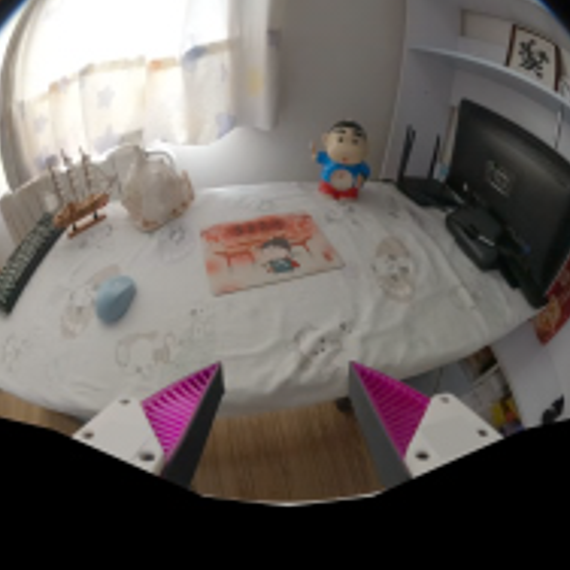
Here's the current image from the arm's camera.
Q: Find a mouse. Give the pixel, then the depth in centimetres. Answer in JSON.
A: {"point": [116, 301], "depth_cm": 38.4}
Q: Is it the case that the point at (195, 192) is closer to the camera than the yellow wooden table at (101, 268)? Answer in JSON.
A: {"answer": null}
Q: How far back from the lens is the table at (253, 338) in centimetres? Answer in JSON.
A: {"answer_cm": 40.3}
Q: If I'm looking through this camera, how far away is the flat orange-red mat at (262, 250) in centimetres? Answer in JSON.
A: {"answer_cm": 53.5}
